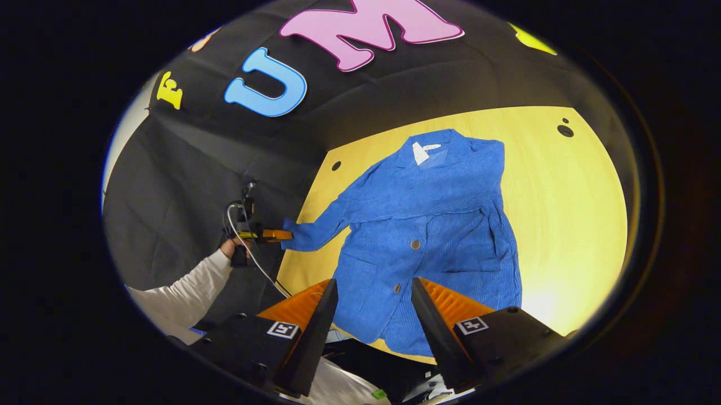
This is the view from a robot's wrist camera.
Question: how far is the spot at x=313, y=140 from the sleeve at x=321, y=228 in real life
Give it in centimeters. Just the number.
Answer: 47.0

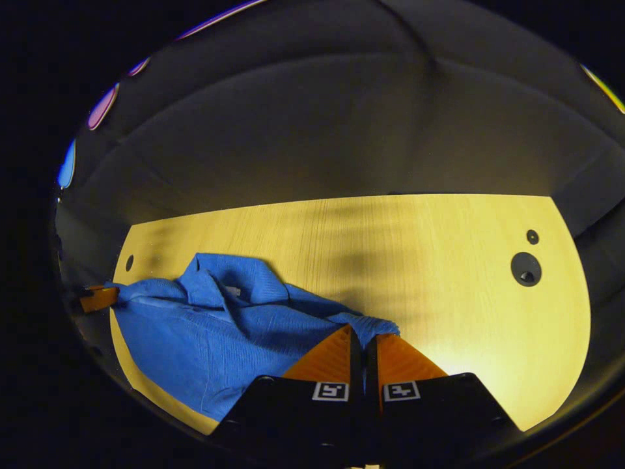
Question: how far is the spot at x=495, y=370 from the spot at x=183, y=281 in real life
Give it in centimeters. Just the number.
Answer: 46.4

